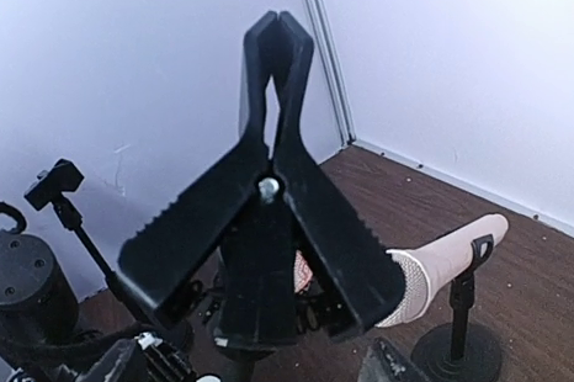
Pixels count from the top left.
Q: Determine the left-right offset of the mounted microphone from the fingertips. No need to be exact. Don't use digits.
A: right twelve centimetres
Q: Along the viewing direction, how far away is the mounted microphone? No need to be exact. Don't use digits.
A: twenty-four centimetres
